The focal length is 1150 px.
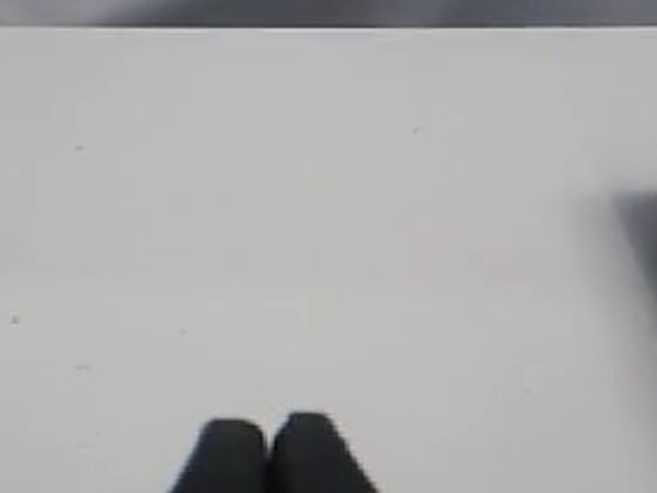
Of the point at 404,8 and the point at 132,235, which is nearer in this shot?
the point at 132,235

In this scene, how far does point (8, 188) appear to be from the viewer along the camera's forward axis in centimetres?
50.9

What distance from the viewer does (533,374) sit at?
1.361 ft

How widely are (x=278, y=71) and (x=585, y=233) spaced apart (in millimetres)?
203

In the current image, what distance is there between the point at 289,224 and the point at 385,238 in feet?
0.136

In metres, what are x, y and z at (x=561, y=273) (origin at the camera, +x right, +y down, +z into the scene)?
(0.093, 0.011, 0.468)

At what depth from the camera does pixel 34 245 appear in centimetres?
47.3

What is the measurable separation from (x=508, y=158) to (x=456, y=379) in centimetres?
16.5

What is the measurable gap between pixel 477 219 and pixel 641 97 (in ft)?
0.501

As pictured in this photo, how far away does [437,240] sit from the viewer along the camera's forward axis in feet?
1.590

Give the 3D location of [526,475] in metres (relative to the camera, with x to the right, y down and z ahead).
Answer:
(0.063, 0.073, 0.373)

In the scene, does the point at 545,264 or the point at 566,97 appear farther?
the point at 566,97

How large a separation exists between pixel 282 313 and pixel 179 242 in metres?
0.064

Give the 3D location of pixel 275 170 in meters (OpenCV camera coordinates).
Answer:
(-0.024, -0.035, 0.529)

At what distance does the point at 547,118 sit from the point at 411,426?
241 millimetres

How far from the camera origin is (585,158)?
1.795 ft

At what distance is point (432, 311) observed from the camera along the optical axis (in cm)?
44.3

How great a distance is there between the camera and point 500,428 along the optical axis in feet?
1.284

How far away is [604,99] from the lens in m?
0.599

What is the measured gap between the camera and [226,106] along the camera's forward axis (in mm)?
582

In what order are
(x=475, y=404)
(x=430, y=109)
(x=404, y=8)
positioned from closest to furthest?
(x=475, y=404), (x=430, y=109), (x=404, y=8)

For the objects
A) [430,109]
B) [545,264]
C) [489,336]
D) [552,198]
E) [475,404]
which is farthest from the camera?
[430,109]
